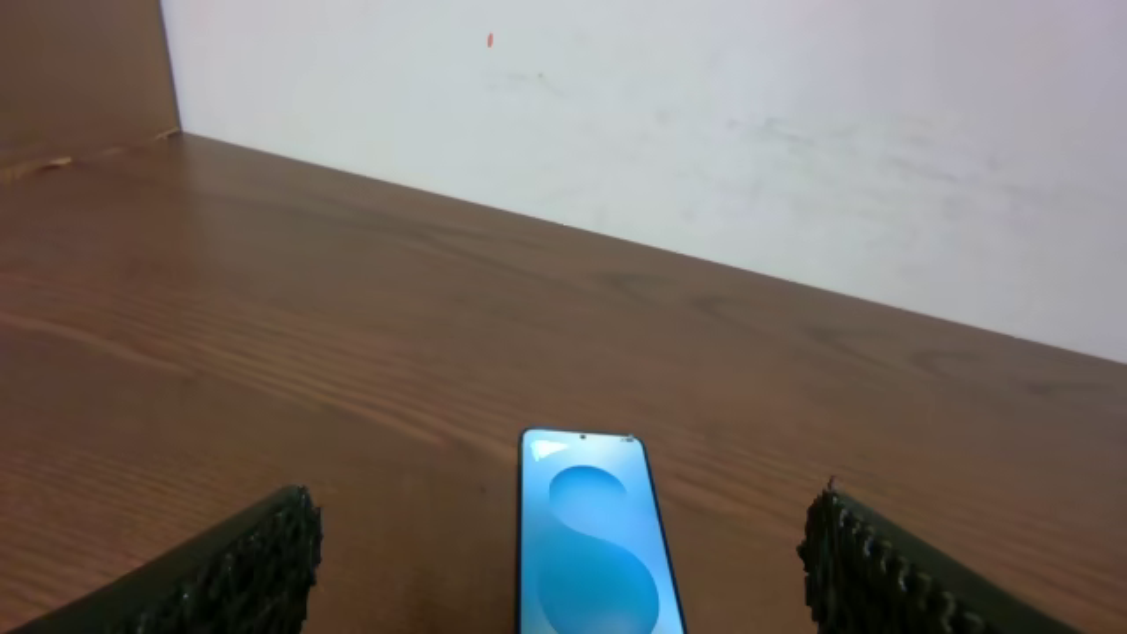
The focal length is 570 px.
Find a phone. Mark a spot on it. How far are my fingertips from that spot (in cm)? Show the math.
Where the fingertips would meet: pixel (562, 520), depth ≈ 9.5 cm
Phone: pixel (596, 583), depth ≈ 26.7 cm
Ahead = object depth − fingertip depth = 26.7 − 9.5 = 17.2 cm
Right of the fingertips ≈ 1.4 cm
Down from the fingertips ≈ 9.1 cm
Total distance = √(ahead² + right² + down²) = √(17.2² + 1.4² + 9.1²) = 19.5 cm
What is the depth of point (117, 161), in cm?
56.9
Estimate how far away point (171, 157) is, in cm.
60.0
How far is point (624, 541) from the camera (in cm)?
28.9
